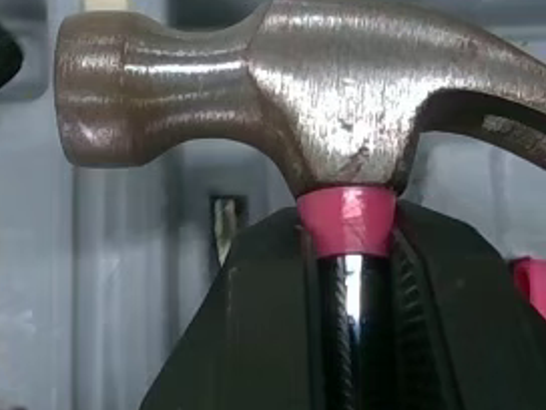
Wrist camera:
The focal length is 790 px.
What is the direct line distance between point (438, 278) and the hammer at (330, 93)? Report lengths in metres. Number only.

0.03

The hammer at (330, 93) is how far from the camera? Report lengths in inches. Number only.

4

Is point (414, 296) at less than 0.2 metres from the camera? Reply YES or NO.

YES.

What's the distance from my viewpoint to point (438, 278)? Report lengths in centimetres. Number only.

8

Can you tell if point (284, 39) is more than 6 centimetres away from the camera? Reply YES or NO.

YES.

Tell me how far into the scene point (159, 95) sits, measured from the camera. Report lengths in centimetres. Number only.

10

